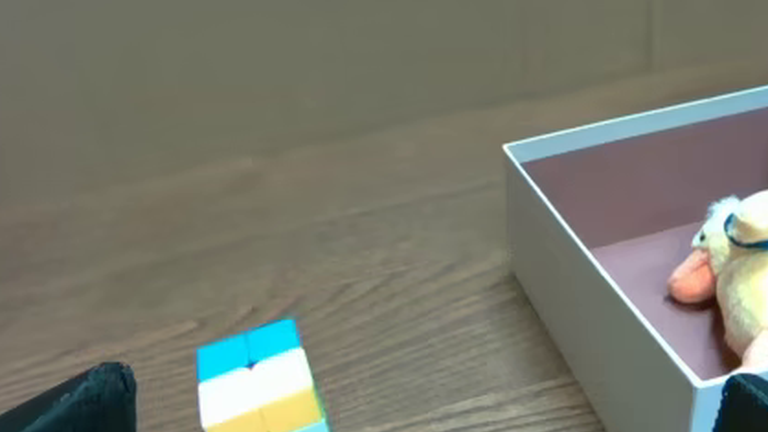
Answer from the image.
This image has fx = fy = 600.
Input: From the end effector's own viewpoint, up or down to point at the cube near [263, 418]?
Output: down
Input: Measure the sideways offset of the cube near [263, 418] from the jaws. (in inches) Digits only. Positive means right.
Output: -2.9
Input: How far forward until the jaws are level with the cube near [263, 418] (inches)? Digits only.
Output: 4.6
